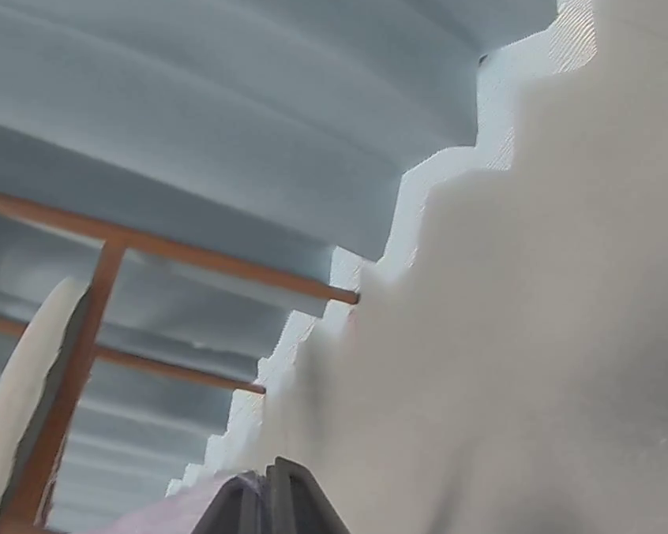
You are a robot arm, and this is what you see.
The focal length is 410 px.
Check if the surface at (343, 502) is closer to camera than the surface at (204, 337). Return a boolean. True
Can you see whether the surface at (316, 259) or the surface at (183, 19) is farther from the camera? The surface at (316, 259) is deeper.
What's the additional depth of the surface at (20, 237) compared with the surface at (211, 36)? A rough figure will do. Depth difference is 7 in.
Estimate the distance from the camera to the surface at (195, 235). A rough figure will do. 23 in, roughly.
How distant is the surface at (204, 337) from the surface at (195, 235)? A rough figure will do. Estimated: 10 in.
